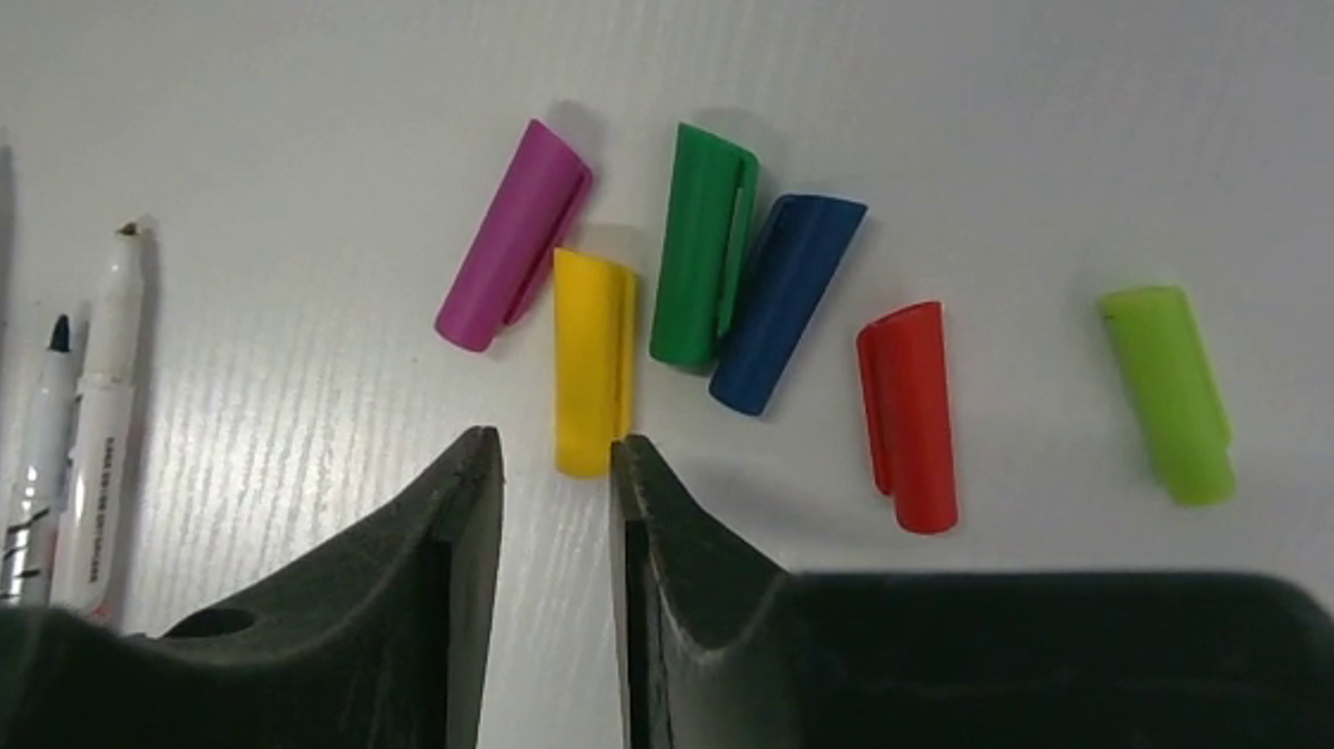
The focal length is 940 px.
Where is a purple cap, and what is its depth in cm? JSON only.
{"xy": [543, 189], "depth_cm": 16.2}
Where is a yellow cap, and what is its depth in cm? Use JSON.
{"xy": [590, 288], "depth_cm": 16.6}
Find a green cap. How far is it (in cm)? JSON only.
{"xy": [712, 186], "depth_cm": 16.0}
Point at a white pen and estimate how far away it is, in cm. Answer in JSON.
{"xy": [36, 498], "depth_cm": 18.1}
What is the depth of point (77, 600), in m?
0.183
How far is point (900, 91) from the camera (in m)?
0.162
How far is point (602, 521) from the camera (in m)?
0.181
